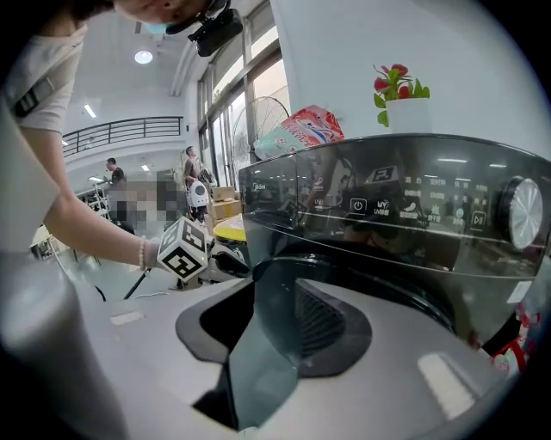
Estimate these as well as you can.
**Estimate the distance between the camera and point 379,131.
a) 0.5 m b) 0.9 m**
a

**What's the distance to point 199,280 from the camera position?
a) 0.4 m b) 0.2 m c) 0.1 m**
b

**What is the true 3D distance from point 379,131 to point 306,163?
a) 0.8 m b) 1.7 m**
a

**Depth of point 215,198 from the viewer?
a) 2.1 m b) 1.4 m**
b

